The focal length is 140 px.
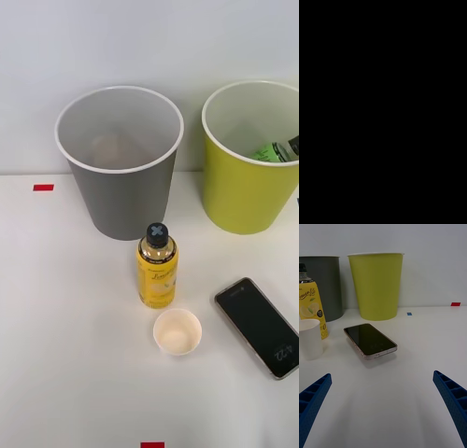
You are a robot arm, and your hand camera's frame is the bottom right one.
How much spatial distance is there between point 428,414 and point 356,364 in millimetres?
173

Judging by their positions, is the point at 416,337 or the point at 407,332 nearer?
the point at 416,337

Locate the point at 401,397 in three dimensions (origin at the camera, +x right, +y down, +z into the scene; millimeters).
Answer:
(32, 103, 229)

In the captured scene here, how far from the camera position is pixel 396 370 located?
289 mm

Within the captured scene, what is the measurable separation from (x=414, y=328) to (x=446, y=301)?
0.33m

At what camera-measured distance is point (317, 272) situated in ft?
1.47

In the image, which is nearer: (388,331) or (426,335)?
(426,335)

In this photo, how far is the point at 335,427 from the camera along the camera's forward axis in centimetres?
19.0

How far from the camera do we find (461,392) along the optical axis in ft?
0.37

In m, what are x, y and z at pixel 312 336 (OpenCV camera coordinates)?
(-0.155, 0.000, 0.300)

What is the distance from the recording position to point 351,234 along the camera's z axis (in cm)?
53.9

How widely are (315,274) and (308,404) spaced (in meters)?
0.46

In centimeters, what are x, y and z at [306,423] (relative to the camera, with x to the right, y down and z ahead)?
(-5.1, 5.9, 9.2)

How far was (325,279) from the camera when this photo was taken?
0.47m

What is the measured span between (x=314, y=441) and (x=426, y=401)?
0.17 meters

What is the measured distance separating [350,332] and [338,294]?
258 mm

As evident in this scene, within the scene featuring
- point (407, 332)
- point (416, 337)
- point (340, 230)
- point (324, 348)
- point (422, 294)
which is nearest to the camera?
point (324, 348)

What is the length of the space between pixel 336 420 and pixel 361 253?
1.432ft

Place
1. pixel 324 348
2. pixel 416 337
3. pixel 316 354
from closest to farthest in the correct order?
pixel 316 354, pixel 324 348, pixel 416 337

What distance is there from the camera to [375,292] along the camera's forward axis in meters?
0.48

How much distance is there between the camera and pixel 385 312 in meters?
0.53

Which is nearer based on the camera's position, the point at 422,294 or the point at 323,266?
the point at 323,266

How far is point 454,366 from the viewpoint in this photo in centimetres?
29.2
